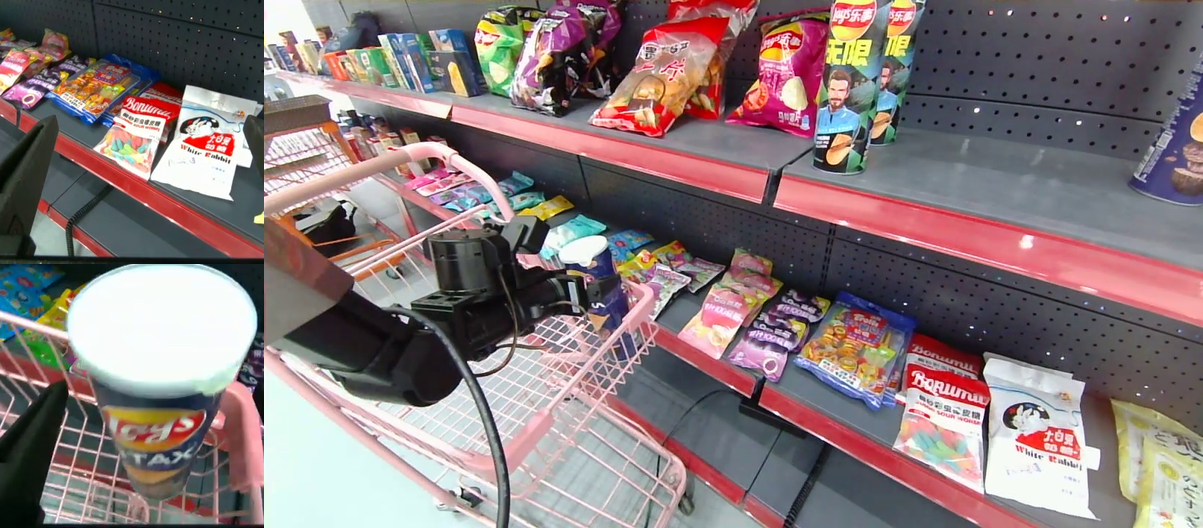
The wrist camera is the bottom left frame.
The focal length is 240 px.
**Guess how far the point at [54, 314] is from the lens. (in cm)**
46.0 centimeters

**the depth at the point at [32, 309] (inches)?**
18.7 inches

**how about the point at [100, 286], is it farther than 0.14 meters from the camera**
nope

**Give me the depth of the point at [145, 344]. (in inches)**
3.1 inches

